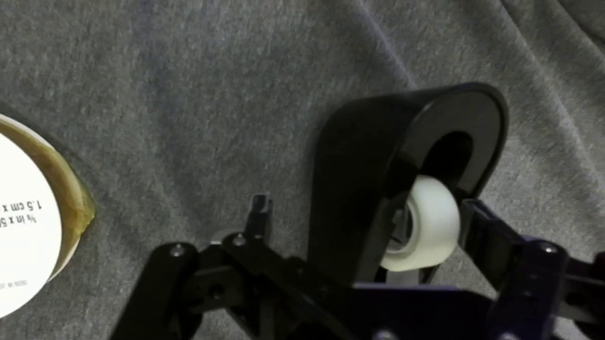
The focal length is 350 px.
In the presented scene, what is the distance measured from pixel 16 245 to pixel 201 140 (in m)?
0.097

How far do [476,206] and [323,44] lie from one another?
0.113 metres

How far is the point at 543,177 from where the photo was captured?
224 mm

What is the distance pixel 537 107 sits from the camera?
0.675 ft

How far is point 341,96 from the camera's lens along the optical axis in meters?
0.197

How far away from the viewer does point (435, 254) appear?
16.1 cm

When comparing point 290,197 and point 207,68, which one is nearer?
point 207,68

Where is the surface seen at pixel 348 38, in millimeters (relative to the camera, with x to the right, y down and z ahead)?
(25, -72, 190)

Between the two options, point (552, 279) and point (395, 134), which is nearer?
point (552, 279)

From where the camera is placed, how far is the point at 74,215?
0.584ft

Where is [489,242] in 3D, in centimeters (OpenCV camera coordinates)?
(7.2, 2.8, 13.5)

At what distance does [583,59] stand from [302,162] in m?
0.169

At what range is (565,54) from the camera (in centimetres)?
19.7

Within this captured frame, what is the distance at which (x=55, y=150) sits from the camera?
0.176 meters

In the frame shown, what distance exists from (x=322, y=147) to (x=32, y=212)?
142 mm

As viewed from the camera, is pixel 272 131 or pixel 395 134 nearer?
pixel 395 134

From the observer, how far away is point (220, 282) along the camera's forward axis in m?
0.111
